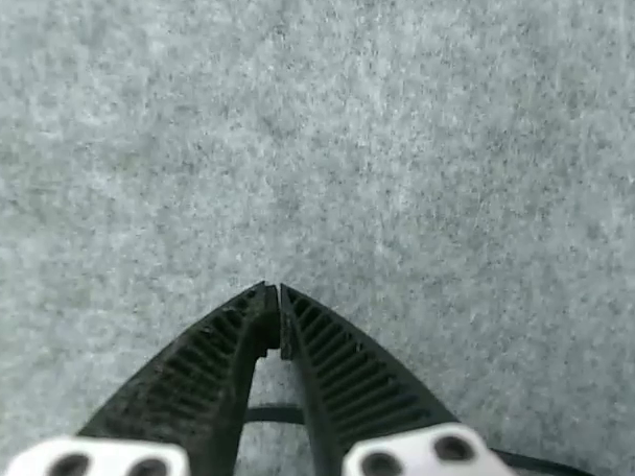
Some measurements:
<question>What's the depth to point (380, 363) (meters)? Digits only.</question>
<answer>0.099</answer>
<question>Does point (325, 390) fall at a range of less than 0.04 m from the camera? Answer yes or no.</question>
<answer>No</answer>
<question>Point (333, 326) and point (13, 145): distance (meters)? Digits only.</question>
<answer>0.102</answer>
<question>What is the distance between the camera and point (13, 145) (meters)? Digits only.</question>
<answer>0.132</answer>
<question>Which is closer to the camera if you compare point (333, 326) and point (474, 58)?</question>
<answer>point (333, 326)</answer>
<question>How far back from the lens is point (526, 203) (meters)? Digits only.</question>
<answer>0.139</answer>
